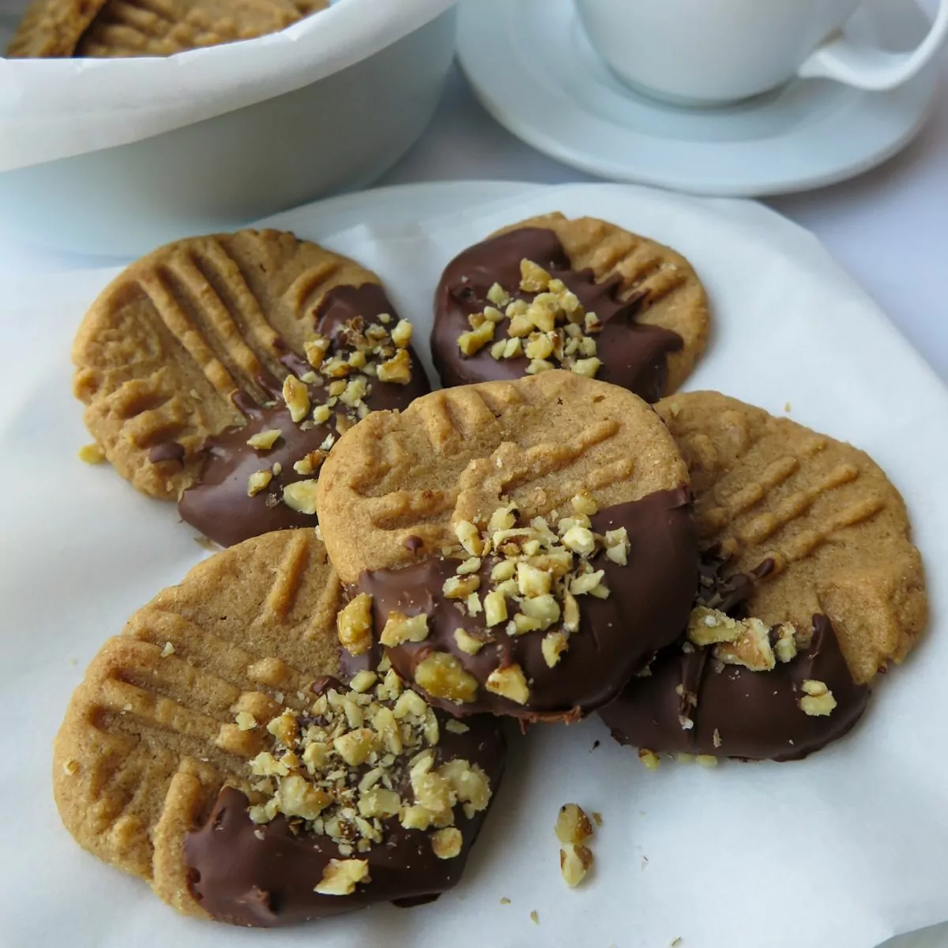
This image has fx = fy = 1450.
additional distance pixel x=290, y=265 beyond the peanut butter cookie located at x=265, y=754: 58 mm
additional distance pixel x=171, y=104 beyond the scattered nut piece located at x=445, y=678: 40 mm
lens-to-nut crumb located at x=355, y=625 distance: 214 mm
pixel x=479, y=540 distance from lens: 212 mm
